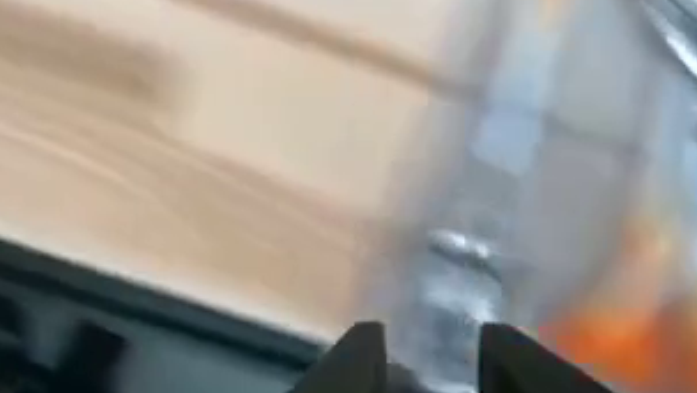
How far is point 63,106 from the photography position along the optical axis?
24.2 cm

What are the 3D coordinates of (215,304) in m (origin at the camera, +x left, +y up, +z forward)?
(0.047, -0.039, 0.265)

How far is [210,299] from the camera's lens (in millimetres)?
264

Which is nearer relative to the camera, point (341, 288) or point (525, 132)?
point (525, 132)

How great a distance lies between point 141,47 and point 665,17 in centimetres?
15.6

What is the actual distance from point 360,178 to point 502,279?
0.060 metres

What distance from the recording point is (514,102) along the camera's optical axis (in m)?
0.232

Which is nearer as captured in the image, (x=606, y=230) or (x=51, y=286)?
(x=606, y=230)

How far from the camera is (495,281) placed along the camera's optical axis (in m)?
0.251

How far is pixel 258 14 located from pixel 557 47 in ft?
0.298

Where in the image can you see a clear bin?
[654,157]

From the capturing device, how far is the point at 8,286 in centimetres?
26.6

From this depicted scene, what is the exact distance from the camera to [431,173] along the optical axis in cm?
24.3

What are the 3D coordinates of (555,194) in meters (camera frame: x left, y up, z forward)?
(-0.067, 0.001, 0.240)

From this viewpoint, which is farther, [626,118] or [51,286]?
[51,286]

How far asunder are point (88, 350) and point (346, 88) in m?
0.141

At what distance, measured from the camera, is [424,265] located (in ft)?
0.830

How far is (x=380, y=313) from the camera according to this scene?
0.261 meters
